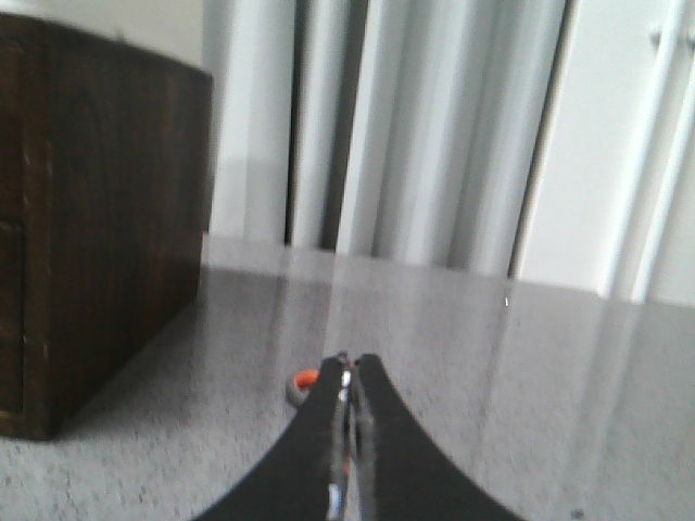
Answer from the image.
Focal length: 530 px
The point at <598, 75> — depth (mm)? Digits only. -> 742
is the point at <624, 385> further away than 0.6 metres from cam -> no
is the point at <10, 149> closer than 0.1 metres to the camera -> no
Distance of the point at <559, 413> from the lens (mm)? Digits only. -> 401
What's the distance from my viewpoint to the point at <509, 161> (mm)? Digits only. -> 761
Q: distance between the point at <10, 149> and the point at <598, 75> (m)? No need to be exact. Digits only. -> 0.73
